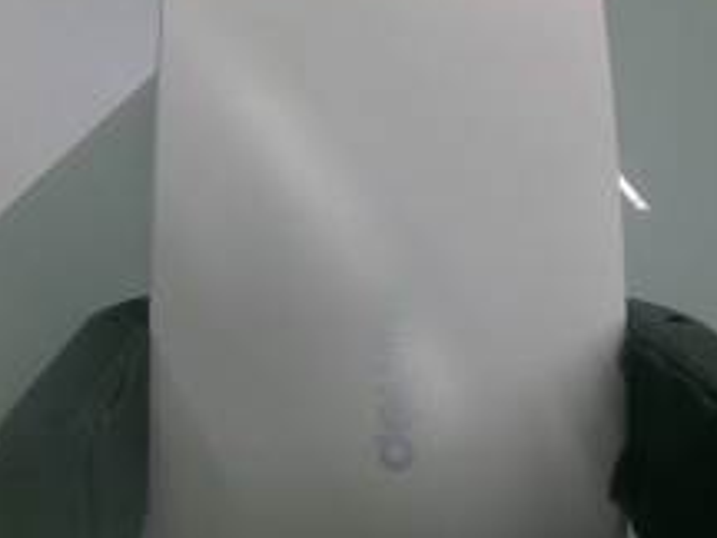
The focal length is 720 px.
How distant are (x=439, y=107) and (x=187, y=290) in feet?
0.13

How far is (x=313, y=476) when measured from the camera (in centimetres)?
8.1

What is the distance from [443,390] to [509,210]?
0.077ft

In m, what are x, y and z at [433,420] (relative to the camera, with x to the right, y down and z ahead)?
(0.009, 0.017, 0.083)

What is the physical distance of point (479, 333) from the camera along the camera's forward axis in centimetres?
8.6

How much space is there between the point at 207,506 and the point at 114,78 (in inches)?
13.51

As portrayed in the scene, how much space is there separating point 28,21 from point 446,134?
0.34 meters

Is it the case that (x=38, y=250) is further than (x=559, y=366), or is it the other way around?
(x=38, y=250)

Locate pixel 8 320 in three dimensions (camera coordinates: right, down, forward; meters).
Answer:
(-0.078, 0.011, 0.155)

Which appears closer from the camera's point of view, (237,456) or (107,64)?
(237,456)

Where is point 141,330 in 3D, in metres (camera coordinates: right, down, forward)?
(-0.026, 0.007, 0.084)

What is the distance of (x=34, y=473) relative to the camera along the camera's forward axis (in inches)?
2.50

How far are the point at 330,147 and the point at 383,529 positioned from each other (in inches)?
1.79

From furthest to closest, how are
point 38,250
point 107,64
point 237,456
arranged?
point 107,64 > point 38,250 > point 237,456

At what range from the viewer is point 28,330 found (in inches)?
6.02

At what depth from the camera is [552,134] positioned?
0.09 m

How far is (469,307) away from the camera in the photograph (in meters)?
0.09

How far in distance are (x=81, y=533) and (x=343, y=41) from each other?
0.06 meters

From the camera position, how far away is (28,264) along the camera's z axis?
15.5 cm

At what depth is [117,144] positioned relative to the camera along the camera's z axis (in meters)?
0.15

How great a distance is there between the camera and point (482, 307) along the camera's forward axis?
0.09 meters

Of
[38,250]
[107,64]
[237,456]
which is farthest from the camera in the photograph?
[107,64]

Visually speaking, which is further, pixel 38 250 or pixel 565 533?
pixel 38 250
